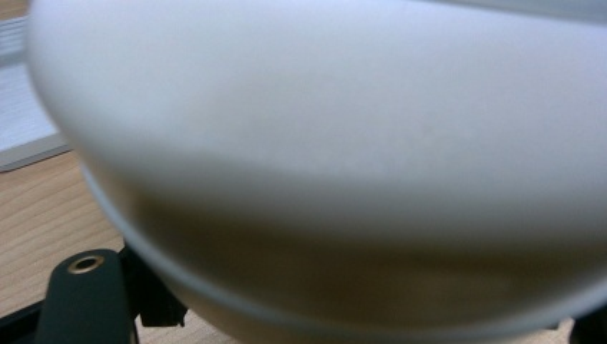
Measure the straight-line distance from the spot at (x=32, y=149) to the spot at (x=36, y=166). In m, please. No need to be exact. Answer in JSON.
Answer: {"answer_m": 0.01}
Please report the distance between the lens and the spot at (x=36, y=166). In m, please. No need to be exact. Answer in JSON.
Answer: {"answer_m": 0.17}
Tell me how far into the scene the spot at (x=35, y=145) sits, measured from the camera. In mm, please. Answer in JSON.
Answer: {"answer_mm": 162}
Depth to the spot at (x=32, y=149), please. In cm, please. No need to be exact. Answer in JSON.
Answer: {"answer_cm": 16}
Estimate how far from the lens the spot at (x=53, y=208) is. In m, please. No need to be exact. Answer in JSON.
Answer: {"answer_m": 0.15}
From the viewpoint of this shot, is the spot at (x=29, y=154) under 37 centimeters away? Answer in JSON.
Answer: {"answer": true}
